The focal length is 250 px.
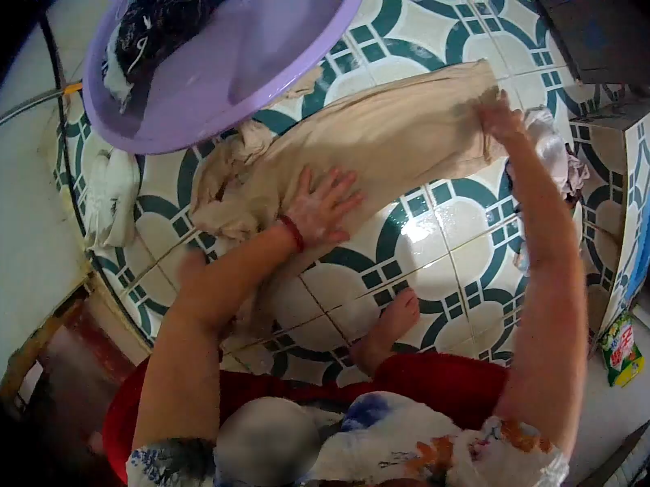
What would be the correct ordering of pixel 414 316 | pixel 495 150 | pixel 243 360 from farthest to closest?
pixel 243 360 > pixel 414 316 > pixel 495 150

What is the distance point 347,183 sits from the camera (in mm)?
415

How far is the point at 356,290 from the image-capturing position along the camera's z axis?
514 mm

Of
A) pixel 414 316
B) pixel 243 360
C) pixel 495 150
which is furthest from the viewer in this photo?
pixel 243 360

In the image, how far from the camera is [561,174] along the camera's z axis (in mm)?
320

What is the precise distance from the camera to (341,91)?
1.228 feet

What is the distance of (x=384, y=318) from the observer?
509 mm

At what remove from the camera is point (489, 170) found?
0.396 meters

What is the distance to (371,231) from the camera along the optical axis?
0.461m

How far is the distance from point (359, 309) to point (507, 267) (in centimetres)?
37.5

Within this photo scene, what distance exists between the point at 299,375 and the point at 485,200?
63.4 centimetres

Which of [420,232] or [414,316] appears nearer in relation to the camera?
[420,232]

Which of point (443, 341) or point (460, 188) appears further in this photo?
point (443, 341)

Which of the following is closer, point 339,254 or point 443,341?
point 339,254

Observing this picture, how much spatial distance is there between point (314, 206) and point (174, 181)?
0.292 m

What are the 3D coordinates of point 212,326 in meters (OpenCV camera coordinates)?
(-0.134, 0.096, 0.260)

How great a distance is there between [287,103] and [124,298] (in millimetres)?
650

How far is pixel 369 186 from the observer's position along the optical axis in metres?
0.425

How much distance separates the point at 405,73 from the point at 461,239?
0.347 m

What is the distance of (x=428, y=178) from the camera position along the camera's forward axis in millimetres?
419

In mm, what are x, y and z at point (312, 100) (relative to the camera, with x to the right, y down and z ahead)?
(-27, -244, 378)

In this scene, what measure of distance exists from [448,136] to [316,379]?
0.636 meters

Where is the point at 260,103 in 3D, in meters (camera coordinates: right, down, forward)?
(-0.076, -0.156, 0.244)
